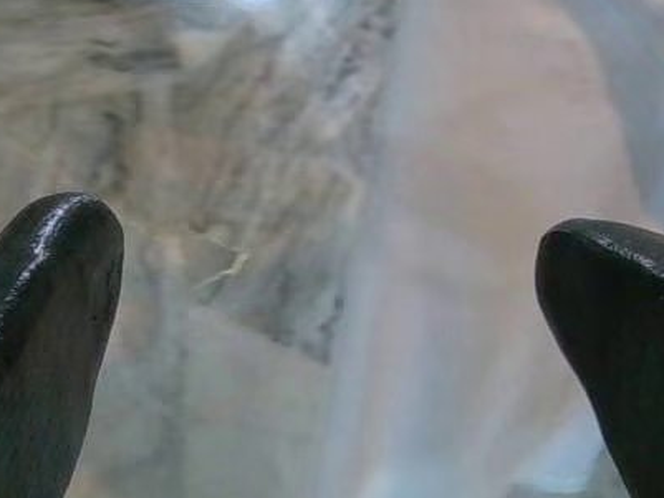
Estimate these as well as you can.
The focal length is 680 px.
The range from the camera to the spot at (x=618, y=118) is 0.277 meters.
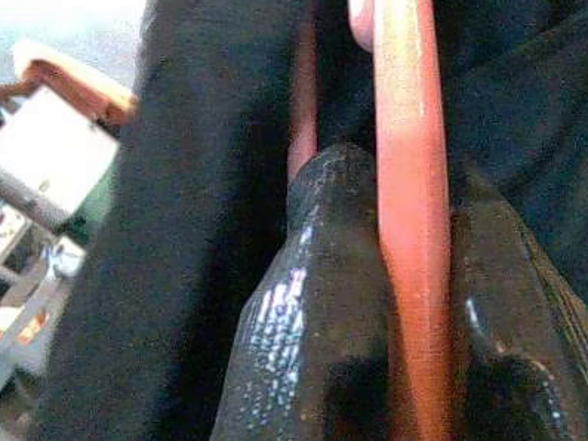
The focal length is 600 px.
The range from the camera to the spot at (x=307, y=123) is 0.101 meters.
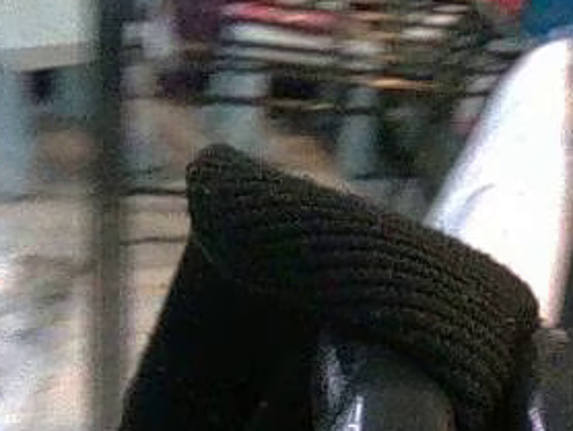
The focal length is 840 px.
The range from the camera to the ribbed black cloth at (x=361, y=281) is 0.075 meters.
